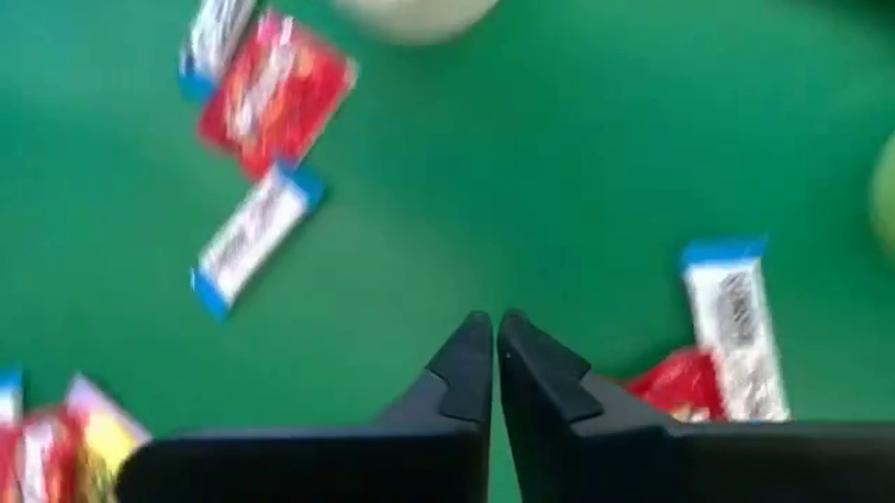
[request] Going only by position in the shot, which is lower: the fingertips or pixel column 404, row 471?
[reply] pixel column 404, row 471
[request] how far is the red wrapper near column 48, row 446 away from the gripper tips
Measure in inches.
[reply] 11.7 in
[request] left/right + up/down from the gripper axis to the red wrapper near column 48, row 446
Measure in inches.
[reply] 9.5 in to the left; 5.4 in down
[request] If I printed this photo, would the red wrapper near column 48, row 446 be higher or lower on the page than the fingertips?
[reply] lower
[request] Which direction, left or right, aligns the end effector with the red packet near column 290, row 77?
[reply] left
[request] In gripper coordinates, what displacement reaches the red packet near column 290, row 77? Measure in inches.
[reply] 4.1 in to the left; 2.3 in up; 6.9 in forward
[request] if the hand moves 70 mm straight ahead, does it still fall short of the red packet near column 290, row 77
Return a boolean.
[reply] true
